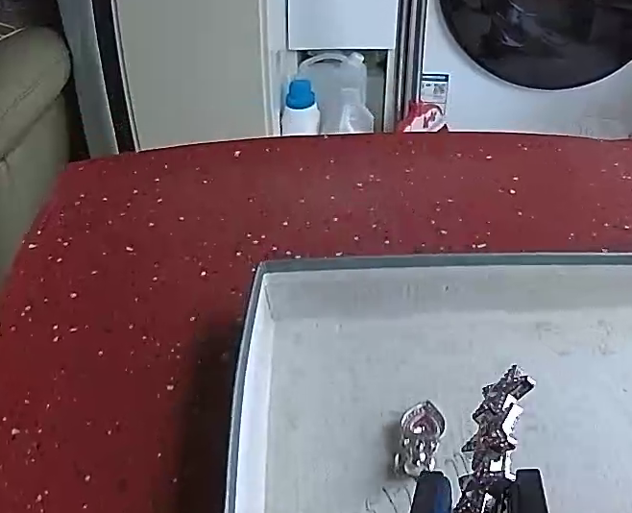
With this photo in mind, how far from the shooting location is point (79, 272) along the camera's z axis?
0.335 meters

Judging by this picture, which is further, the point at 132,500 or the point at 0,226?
the point at 0,226

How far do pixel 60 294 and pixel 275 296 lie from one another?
0.461 ft

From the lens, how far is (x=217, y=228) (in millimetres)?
351

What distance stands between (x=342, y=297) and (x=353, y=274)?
0.014 meters

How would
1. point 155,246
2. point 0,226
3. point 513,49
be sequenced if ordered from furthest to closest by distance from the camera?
point 513,49 → point 0,226 → point 155,246

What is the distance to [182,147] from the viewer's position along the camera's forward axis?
0.429 m

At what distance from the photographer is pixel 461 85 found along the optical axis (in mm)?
1249

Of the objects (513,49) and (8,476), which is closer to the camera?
(8,476)

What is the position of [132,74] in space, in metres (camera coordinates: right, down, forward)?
(-0.338, -0.320, 0.984)

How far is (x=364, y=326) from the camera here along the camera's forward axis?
10.81 inches

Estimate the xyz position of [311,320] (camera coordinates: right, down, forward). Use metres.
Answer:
(-0.002, 0.030, 0.278)

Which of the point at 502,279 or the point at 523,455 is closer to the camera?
the point at 523,455

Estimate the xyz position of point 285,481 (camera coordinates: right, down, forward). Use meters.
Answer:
(-0.014, 0.085, 0.216)

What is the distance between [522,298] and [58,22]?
105.7cm

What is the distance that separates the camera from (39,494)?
227mm

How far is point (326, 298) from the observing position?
273 mm

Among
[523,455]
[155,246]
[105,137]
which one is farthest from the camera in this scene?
[105,137]

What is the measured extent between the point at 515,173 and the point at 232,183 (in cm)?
18.6

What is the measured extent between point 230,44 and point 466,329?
812 mm

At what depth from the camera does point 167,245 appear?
344mm

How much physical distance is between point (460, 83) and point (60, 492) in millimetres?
1202

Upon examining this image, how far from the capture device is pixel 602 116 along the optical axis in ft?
4.104
